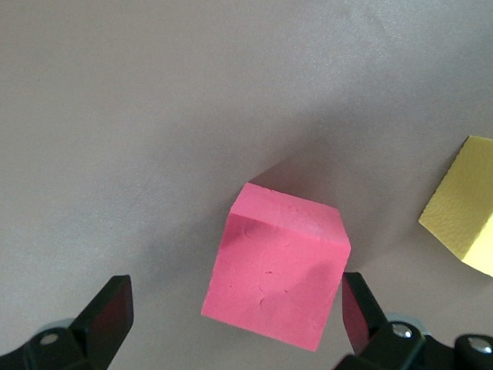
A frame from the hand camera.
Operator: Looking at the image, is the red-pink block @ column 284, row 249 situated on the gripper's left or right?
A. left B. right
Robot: B
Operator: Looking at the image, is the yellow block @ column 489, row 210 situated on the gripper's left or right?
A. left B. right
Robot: B
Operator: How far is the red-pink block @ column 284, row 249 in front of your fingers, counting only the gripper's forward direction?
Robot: 1.0 centimetres.
